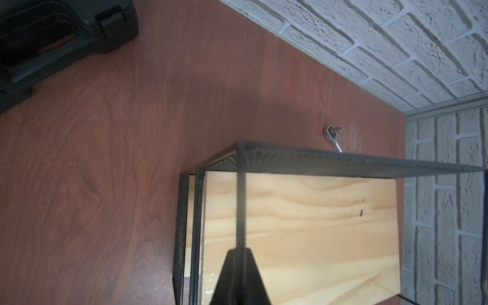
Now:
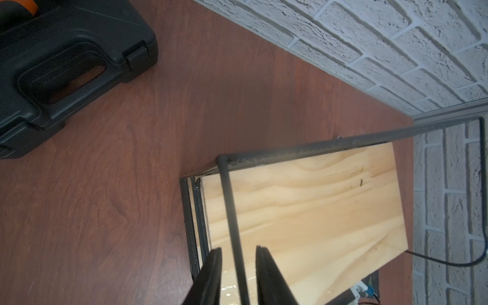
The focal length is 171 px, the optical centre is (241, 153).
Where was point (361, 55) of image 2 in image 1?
[353, 44]
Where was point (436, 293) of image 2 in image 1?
[424, 290]
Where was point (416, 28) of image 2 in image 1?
[408, 15]
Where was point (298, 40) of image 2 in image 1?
[289, 25]
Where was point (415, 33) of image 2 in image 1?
[407, 20]
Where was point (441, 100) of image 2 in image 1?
[433, 96]
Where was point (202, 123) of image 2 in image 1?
[185, 102]
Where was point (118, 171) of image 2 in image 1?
[91, 147]
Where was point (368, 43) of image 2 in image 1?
[359, 31]
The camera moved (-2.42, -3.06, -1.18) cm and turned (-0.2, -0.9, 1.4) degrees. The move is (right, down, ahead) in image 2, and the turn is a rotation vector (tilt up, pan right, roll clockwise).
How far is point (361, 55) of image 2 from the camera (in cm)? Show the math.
Match in image 1: (353, 44)
Lens distortion: small, but non-square pixels can throw off triangulation
Estimated depth ≈ 42.2 cm
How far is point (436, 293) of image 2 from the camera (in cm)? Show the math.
Match in image 1: (424, 290)
Lens distortion: small, but non-square pixels can throw off triangulation
Estimated depth ≈ 55.1 cm
